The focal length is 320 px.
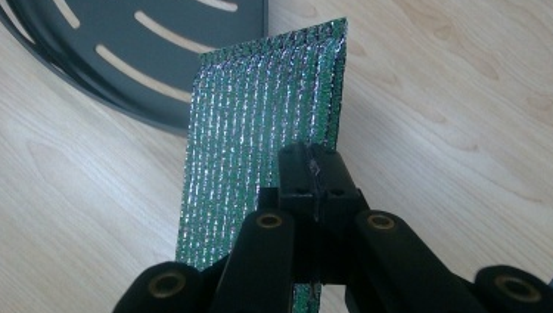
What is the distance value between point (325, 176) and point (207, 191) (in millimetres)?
96

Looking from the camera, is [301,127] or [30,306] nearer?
[301,127]

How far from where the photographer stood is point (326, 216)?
0.260 ft

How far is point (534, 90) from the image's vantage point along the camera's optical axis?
0.262 metres

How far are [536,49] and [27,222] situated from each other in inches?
16.64

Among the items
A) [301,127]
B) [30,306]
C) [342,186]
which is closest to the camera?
[342,186]

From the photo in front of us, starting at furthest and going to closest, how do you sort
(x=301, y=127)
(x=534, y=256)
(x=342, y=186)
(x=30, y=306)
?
(x=534, y=256) > (x=30, y=306) > (x=301, y=127) > (x=342, y=186)

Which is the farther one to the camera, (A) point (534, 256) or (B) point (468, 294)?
(A) point (534, 256)

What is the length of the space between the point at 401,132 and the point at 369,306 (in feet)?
0.690

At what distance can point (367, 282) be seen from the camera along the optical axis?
6.5 cm

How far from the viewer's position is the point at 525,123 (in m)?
0.260

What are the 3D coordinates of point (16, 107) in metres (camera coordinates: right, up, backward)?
(-0.197, 0.038, -0.240)

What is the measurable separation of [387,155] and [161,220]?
18.0cm

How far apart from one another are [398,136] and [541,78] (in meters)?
0.131

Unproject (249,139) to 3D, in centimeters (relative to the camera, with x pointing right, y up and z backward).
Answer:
(-1.3, 0.8, -15.1)

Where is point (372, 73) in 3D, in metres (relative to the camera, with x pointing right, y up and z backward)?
(0.077, 0.067, -0.257)

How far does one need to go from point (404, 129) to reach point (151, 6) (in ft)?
0.731

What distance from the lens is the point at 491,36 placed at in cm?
26.4

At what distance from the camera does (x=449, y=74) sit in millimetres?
259

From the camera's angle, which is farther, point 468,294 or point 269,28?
point 269,28

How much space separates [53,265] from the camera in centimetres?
23.2

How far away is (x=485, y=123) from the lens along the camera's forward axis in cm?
25.8

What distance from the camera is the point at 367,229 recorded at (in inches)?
2.77
